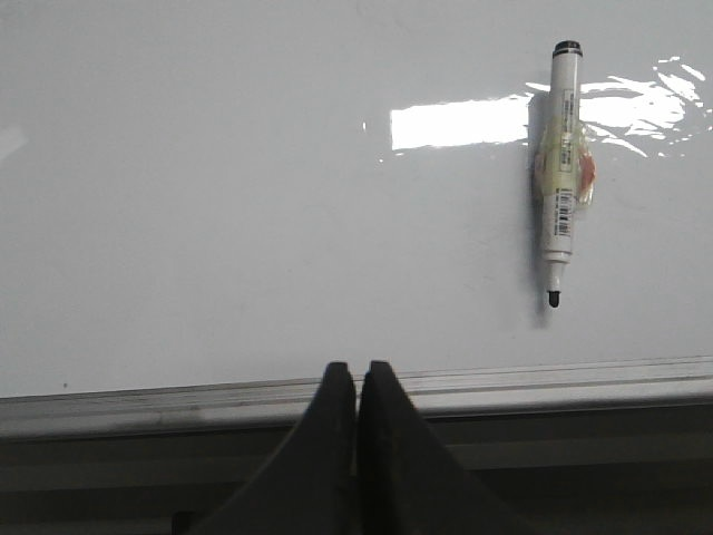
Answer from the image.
From the image, estimate how long the marker seen at [560, 177] really is. Reply in plain English.
The longest measurement of the marker seen at [560, 177] is around 13.9 cm.

camera to the marker seen at [560, 177] distance pls
Reply in plain English.
The camera is separated from the marker seen at [560, 177] by 27.0 cm.

